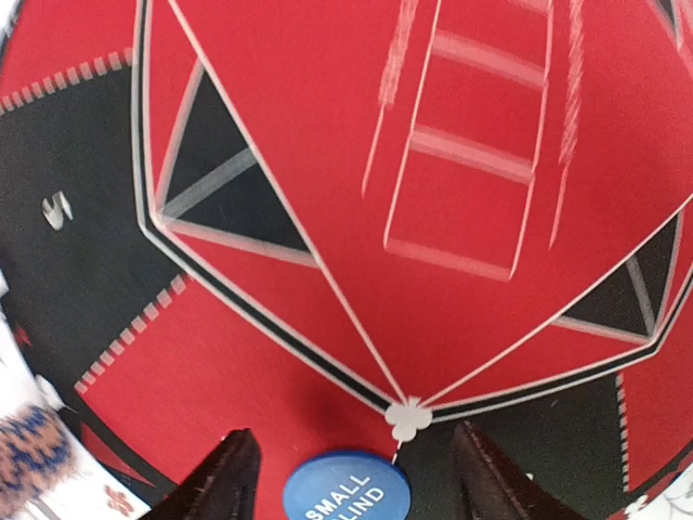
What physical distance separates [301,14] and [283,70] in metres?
0.024

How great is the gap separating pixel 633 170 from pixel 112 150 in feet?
0.663

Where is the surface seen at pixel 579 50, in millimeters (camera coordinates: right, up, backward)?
(93, 83, -112)

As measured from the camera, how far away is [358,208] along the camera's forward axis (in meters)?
0.115

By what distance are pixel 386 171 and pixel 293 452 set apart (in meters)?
0.102

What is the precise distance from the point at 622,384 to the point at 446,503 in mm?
88

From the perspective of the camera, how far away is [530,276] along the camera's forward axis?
0.117m

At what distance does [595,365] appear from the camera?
4.67 inches

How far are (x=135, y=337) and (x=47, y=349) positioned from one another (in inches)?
2.05

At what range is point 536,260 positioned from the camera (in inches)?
4.58

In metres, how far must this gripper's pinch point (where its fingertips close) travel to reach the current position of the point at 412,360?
0.036

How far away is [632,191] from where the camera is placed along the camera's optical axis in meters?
0.115

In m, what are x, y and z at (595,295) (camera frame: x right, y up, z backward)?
(0.092, -0.014, -0.117)

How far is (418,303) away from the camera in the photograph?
11.7 centimetres

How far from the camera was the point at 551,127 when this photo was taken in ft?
0.374

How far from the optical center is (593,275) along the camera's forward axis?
0.117m

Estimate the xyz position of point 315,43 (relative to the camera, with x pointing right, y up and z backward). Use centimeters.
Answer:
(-1.1, 7.3, -11.2)

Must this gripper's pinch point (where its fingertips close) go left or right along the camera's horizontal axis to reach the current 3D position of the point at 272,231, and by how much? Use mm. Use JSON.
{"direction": "left", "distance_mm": 26}

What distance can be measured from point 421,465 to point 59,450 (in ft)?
0.513

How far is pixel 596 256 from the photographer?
0.116 m

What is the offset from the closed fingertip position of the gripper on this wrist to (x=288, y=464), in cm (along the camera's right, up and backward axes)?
(-2.3, -2.3, -2.7)

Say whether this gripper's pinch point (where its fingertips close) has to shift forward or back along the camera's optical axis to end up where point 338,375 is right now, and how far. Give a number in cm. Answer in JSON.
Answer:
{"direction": "forward", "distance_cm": 2.5}
